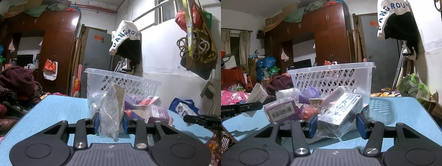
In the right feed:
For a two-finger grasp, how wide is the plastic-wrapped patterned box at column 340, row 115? 1.4 inches.
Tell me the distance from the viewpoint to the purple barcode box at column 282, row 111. 7.6 inches.
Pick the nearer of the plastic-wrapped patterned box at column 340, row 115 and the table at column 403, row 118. The plastic-wrapped patterned box.
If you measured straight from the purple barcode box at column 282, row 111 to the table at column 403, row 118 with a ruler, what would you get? 10.1 inches.
